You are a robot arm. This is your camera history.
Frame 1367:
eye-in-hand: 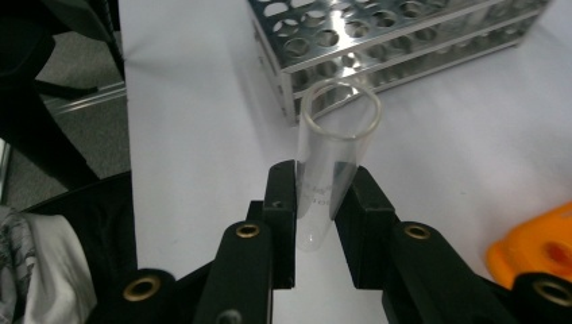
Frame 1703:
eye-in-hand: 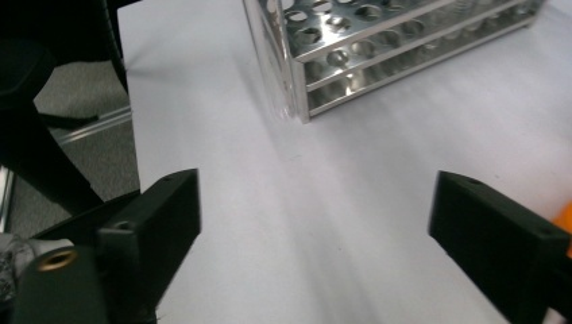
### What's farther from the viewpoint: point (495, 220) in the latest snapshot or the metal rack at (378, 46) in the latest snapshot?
the metal rack at (378, 46) in the latest snapshot

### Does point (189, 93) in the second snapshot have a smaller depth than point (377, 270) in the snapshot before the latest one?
no

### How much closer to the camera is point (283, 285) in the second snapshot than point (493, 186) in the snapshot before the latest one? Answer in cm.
3.3 cm

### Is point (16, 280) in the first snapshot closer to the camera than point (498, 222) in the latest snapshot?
no

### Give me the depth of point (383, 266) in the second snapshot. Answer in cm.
about 19.0 cm

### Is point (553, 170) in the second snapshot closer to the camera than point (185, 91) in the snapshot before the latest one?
yes

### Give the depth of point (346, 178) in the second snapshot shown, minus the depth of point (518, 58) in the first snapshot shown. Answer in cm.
-5.5 cm

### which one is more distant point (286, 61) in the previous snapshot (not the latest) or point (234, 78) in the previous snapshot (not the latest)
point (234, 78) in the previous snapshot (not the latest)

